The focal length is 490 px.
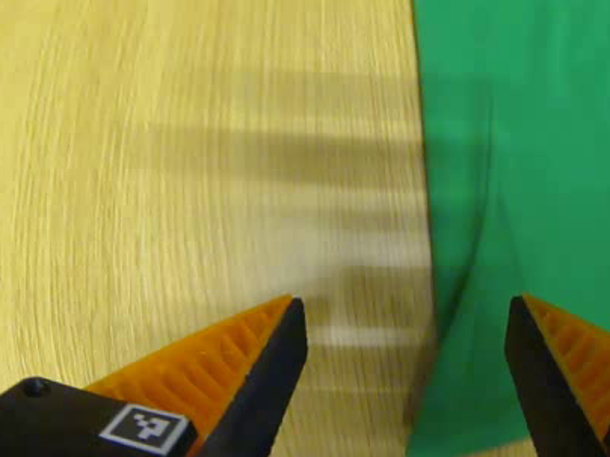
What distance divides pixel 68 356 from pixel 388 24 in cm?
25.0

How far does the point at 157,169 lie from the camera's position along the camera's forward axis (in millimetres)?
220

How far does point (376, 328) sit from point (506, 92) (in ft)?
0.461

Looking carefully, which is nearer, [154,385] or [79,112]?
[154,385]

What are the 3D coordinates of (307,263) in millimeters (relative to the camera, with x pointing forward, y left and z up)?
(208, -1, -17)

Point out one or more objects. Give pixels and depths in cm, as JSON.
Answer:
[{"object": "wooden table", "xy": [126, 94], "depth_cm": 22.8}, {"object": "green polo shirt", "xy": [607, 77], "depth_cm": 20.6}]

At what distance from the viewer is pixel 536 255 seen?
19.8cm

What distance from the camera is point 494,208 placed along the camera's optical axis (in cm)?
20.3

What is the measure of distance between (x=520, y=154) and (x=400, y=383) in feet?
0.429

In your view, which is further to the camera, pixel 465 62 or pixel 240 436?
pixel 465 62

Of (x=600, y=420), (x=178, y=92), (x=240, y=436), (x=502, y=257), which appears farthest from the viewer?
(x=178, y=92)

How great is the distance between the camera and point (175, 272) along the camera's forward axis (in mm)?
212

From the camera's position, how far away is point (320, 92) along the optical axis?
22.0cm

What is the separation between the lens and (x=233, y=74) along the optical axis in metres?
0.225

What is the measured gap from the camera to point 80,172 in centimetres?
22.3

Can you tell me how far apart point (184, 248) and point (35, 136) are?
111mm

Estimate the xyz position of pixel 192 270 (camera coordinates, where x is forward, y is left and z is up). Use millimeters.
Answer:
(212, 50, -23)

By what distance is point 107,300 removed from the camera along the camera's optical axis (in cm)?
21.2
